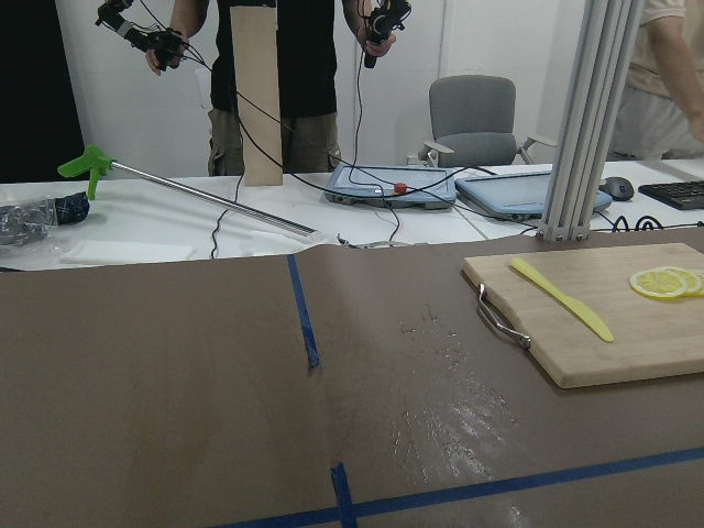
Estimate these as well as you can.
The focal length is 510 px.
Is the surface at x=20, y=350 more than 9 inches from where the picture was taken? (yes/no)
yes
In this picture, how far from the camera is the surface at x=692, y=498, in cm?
35.8
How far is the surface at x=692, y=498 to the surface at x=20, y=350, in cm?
58.1
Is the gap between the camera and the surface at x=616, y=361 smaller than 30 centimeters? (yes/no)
no
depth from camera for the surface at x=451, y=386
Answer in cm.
46.0
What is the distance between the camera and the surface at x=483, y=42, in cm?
252.0
